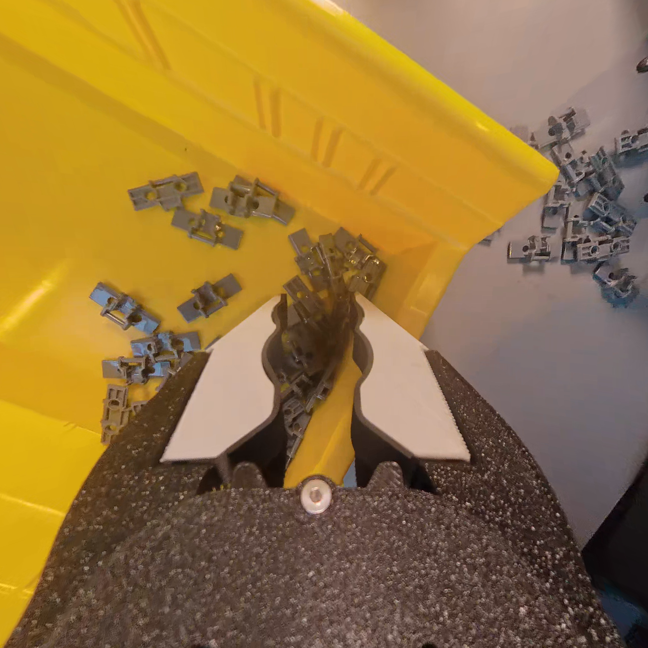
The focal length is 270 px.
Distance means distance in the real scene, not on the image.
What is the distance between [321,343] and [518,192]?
120mm

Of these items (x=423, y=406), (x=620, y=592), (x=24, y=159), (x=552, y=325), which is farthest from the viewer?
(x=620, y=592)

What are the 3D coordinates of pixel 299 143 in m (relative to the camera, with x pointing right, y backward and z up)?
(-0.010, -0.110, 0.073)

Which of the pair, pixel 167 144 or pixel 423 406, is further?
pixel 167 144

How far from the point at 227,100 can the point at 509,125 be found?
0.175 meters

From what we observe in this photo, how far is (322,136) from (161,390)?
10.2 cm

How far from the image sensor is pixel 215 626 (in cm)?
3.8

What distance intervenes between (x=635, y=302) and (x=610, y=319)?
2.3 cm

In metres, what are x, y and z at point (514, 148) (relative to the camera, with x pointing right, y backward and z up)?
(0.052, -0.074, 0.048)

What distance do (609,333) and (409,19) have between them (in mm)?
250

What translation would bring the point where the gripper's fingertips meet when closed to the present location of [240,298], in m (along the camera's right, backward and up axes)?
(-0.052, -0.016, 0.001)

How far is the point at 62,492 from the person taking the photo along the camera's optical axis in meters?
0.135

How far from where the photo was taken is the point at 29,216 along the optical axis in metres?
0.149

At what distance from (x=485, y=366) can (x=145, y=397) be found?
0.230 metres

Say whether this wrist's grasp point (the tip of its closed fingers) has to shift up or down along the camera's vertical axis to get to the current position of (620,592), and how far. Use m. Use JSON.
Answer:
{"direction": "down", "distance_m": 0.235}

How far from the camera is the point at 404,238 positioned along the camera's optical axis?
0.465 ft

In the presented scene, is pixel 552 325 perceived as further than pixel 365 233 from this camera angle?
Yes

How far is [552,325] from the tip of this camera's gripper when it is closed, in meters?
0.172

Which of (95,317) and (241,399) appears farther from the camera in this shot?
(95,317)

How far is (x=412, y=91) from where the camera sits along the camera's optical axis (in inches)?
2.74

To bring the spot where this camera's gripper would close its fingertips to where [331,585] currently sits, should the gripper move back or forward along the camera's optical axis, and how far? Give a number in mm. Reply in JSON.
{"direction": "back", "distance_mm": 111}

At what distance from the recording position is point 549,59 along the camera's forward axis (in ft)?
0.559

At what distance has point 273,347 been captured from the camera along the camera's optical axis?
0.101 meters

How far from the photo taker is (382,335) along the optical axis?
0.103 metres

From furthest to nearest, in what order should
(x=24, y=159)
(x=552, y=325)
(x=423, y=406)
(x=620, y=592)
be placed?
(x=620, y=592) > (x=552, y=325) > (x=24, y=159) > (x=423, y=406)

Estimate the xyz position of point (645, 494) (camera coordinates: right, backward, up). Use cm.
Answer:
(25.4, -21.5, -13.5)

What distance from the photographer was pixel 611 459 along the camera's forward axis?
0.717 ft
